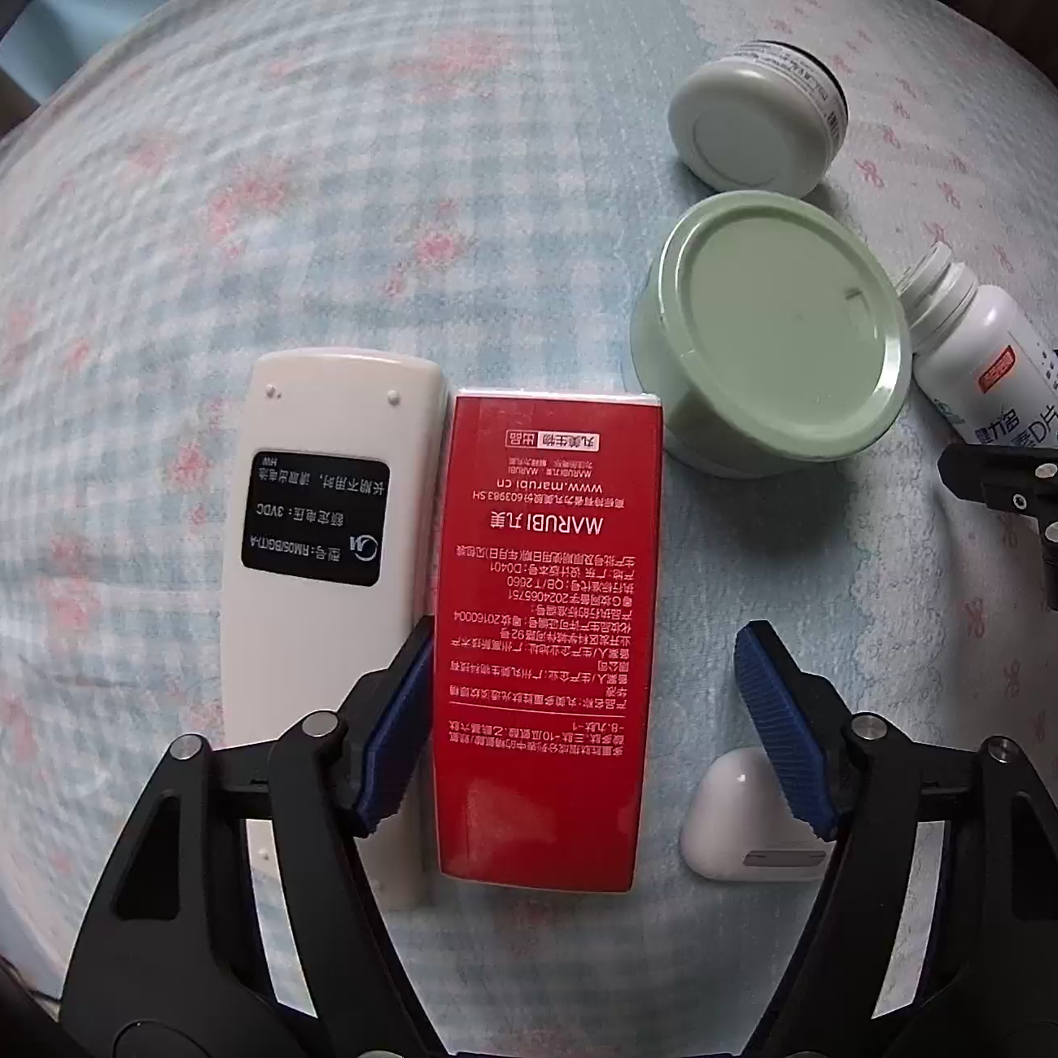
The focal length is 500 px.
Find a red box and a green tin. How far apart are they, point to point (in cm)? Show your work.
Red box: pixel (548, 636), depth ≈ 8.9 cm
Green tin: pixel (768, 351), depth ≈ 10.1 cm
Offset across the image ≈ 7.3 cm
Depth offset = 10.1 - 8.9 = 1.2 cm
Distance = √(offset across the image² + depth offset²) = √(7.3² + 1.2²) = 7.4 cm
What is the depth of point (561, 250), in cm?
13.6
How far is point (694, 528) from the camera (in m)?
0.133
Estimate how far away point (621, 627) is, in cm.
8.9
